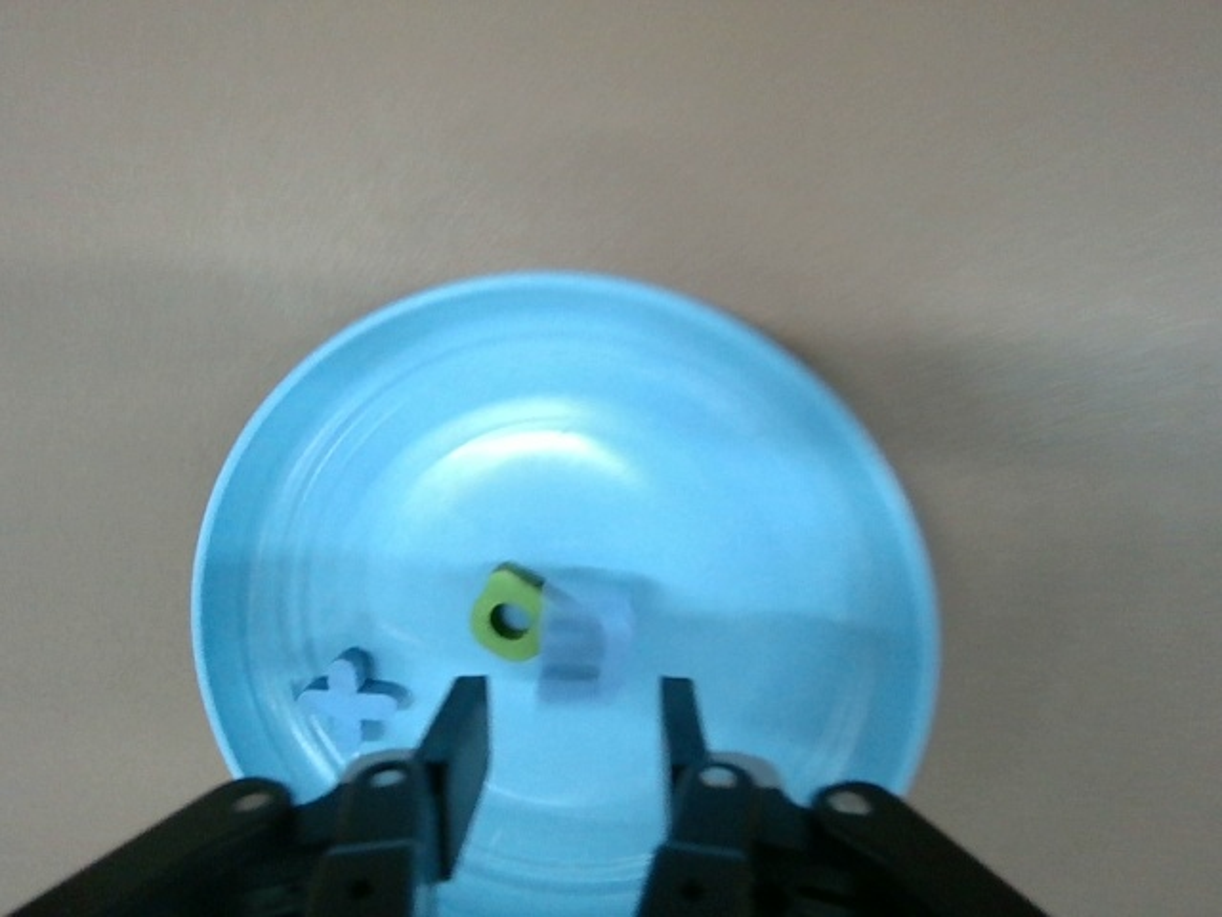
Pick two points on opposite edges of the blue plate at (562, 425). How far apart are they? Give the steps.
True span ≈ 19.1 cm
Opposite edges: (220, 741), (871, 445)
Span in the image = √((871 − 220)² + (741 − 445)²) = 715 px
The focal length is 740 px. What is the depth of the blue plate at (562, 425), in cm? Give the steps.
Distance from the camera = focal length × true span ÷ span in the image = 740 × 19.1 ÷ 715 = 19.8 cm
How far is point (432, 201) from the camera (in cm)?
20.0
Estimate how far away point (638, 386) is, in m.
0.194
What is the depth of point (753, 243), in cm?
19.4
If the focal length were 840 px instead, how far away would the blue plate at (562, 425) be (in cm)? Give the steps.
Distance from the camera = focal length × true span ÷ span in the image = 840 × 19.1 ÷ 715 = 22.4 cm
